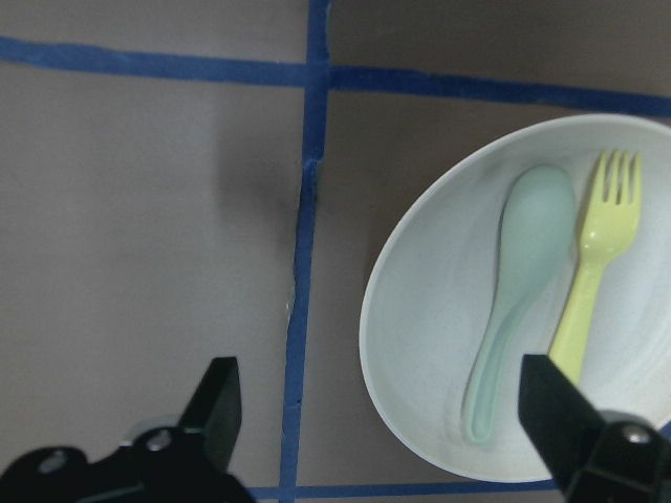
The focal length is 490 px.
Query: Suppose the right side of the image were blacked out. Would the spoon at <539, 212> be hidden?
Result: Yes
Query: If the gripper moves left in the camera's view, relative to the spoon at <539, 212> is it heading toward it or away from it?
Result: Away from it
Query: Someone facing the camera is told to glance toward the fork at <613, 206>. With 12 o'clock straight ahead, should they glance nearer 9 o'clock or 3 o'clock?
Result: 9 o'clock
